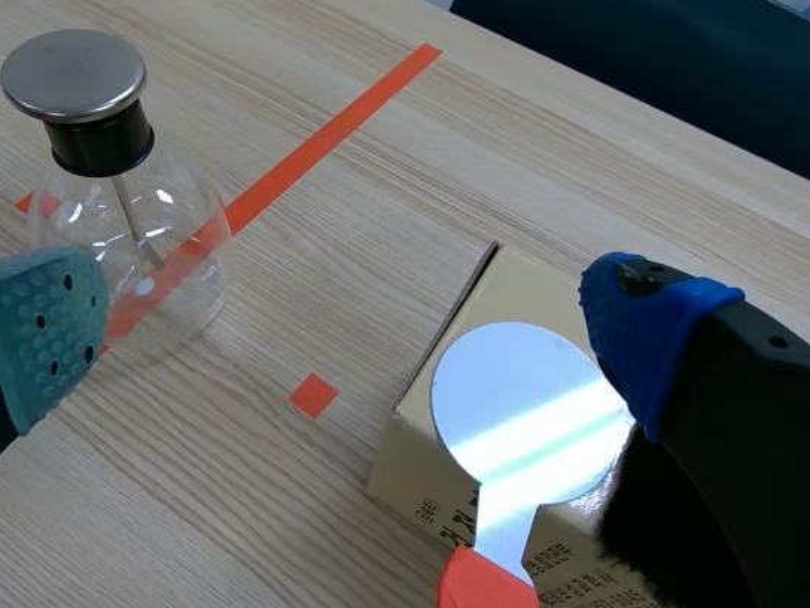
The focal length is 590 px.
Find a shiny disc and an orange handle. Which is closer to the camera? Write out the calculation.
Shiny disc: pixel (532, 406), depth ~ 20.9 cm
Orange handle: pixel (487, 595), depth ~ 16.5 cm
Comparison: 16.5 < 20.9
Closer to the camera: orange handle
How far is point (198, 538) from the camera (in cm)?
26.4
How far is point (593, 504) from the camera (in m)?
0.190
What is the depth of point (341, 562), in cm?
26.5
